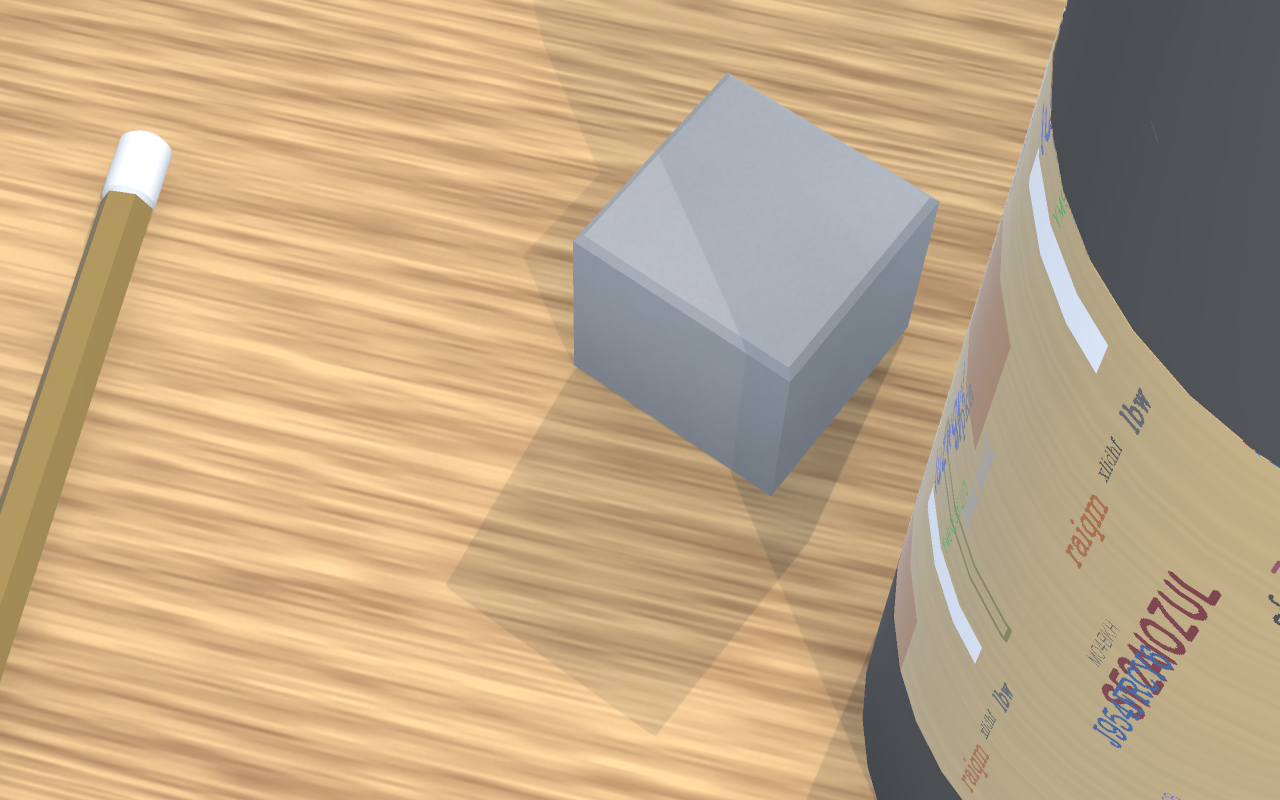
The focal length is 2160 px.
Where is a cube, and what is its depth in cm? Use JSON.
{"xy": [748, 280], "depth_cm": 32.4}
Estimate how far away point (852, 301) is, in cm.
32.3
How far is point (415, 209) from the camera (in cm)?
37.7
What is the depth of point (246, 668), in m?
0.335
